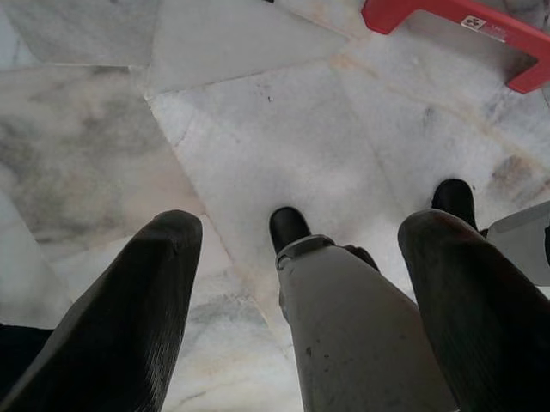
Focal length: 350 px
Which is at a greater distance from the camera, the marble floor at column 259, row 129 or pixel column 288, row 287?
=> The marble floor at column 259, row 129
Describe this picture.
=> Two dark gripper fingers point over a pale marble floor, with white leg-like parts ending in black tips between and beside them and a red object at the top right.
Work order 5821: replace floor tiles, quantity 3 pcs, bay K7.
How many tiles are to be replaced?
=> 3 pcs
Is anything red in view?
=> Yes, there is a red object at the top right.
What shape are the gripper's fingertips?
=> The gripper's fingertips are rounded.
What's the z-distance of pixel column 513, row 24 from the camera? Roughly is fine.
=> About 470 mm
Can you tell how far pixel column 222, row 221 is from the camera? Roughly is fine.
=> About 632 mm
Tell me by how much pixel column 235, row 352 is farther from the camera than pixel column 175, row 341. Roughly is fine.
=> About 572 mm
